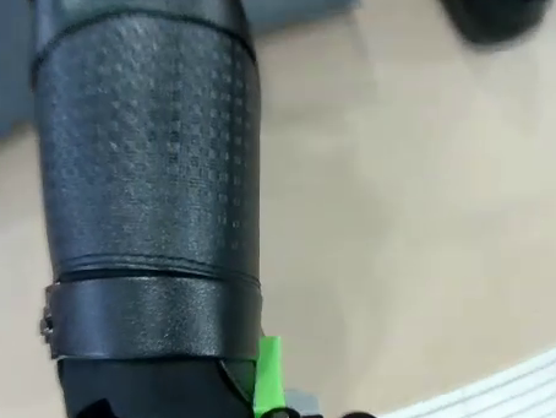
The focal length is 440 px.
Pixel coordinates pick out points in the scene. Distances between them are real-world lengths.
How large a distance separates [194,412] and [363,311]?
292 mm

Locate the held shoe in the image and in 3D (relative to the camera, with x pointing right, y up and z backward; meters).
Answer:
[148,166], at (-0.033, 0.011, -0.111)

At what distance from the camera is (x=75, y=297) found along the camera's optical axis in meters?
0.10

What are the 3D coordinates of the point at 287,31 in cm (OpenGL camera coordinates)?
(0.9, 14.8, -35.2)

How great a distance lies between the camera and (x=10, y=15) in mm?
268

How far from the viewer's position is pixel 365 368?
379mm

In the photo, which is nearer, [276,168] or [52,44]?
[52,44]

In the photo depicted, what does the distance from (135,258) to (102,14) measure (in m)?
0.07

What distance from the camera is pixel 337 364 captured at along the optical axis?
1.243ft

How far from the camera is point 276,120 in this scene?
0.36 metres

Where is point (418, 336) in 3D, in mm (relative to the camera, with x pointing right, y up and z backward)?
(128, -112, -377)

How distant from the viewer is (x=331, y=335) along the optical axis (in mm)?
376

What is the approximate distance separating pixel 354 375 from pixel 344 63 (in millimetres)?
272

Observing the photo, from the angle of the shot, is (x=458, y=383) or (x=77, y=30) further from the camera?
(x=458, y=383)

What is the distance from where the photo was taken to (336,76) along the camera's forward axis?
0.36 m

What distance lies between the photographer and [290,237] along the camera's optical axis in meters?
0.37

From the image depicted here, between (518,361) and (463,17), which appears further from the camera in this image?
(518,361)

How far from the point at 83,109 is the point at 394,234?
0.30 m
